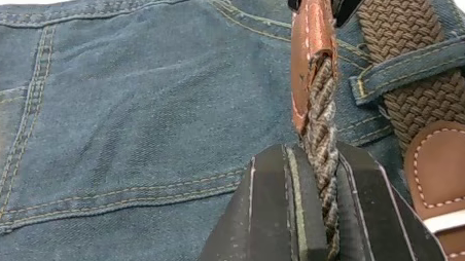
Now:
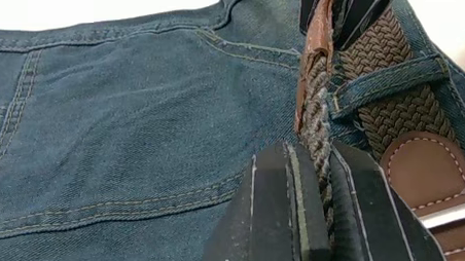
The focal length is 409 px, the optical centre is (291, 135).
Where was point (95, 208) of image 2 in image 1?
[121, 193]
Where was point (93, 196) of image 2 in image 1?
[118, 182]
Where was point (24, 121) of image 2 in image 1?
[45, 102]
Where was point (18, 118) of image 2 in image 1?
[39, 99]
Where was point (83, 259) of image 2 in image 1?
[114, 245]
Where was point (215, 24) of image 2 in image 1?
out of view
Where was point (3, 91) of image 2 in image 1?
[22, 70]
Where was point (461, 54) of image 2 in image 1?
out of view
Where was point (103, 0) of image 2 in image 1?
out of view
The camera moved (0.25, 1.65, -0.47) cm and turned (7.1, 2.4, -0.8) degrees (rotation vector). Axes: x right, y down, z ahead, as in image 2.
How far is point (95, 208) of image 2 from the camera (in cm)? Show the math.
In image 1: (121, 193)
Lens distortion: small
With the camera's turn undone = (121, 193) rotated by (-7.1, -2.4, 0.8) degrees = (95, 245)
Disparity in y = 245 − 208 = 37 px
Pixels from centre = 245 − 135 = 110 px
Depth = (focal length × move down − pixels from centre × move ahead) ÷ disparity = (409 × 1.65 − 110 × (-0.47)) ÷ 37 = (674.85 − (-51.7)) ÷ 37 = 726.55 ÷ 37 = 19.6 cm
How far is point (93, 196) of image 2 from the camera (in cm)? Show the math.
In image 1: (118, 182)
Lens distortion: small
With the camera's turn undone = (118, 182) rotated by (-7.1, -2.4, 0.8) degrees = (92, 233)
Disparity in y = 233 − 196 = 37 px
Pixels from centre = 233 − 135 = 98 px
Depth = (focal length × move down − pixels from centre × move ahead) ÷ disparity = (409 × 1.65 − 98 × (-0.47)) ÷ 37 = (674.85 − (-46.06)) ÷ 37 = 720.91 ÷ 37 = 19.5 cm
